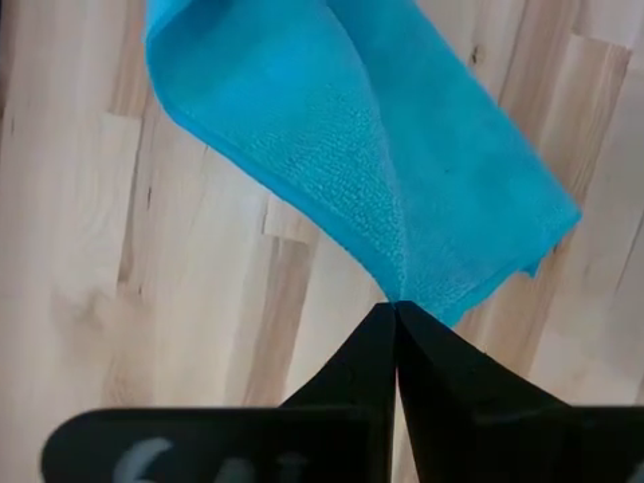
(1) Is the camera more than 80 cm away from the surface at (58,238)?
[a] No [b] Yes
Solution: a
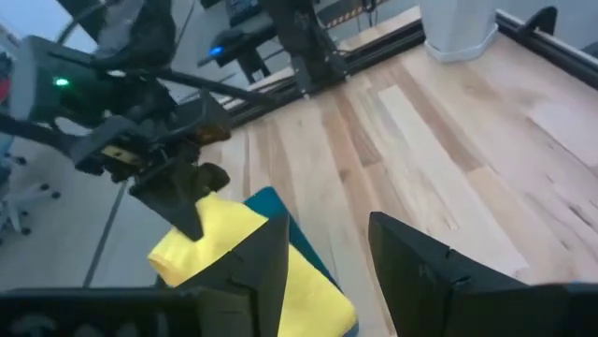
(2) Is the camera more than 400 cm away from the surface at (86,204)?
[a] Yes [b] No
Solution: b
